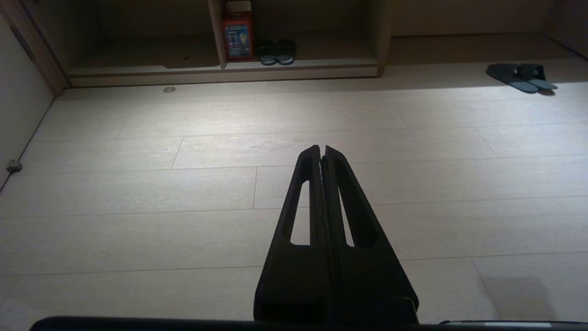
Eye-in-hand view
Tell me how far into the scene pixel x=126, y=65 sits, measured from the camera. Answer in meters. Round it. Answer in a sentence. Looking through the camera, pixel x=126, y=65 is about 1.57 metres away.
What distance is pixel x=315, y=91 from the camera at in meters? Round it. Answer in a sentence. Pixel x=315, y=91 is at a depth of 1.47 metres.
From where this photo was taken, how far away is pixel x=288, y=104 in meters? Round it. Answer in a sentence. In camera coordinates, pixel x=288, y=104 has a depth of 1.39 metres.
Depth difference? pixel x=403, y=145 vs. pixel x=556, y=229. Answer in meters. Round it. Answer in a sentence. In this image, pixel x=403, y=145 is behind pixel x=556, y=229 by roughly 0.29 metres.
Distance from camera: which is greater, pixel x=105, y=274 or pixel x=525, y=208? Answer in a sentence. Comparing how far pixel x=105, y=274 and pixel x=525, y=208 are from the camera, the farther is pixel x=525, y=208.
Find the real distance, not the image one, between pixel x=105, y=274 and pixel x=126, y=65. Answer in meters. Round it. Answer in a sentence. From pixel x=105, y=274 to pixel x=126, y=65 it is 1.19 metres.
Distance of pixel x=315, y=91 relative to pixel x=288, y=104 in meters? Round it. Answer in a sentence. As the crow flies, pixel x=288, y=104 to pixel x=315, y=91 is 0.17 metres.
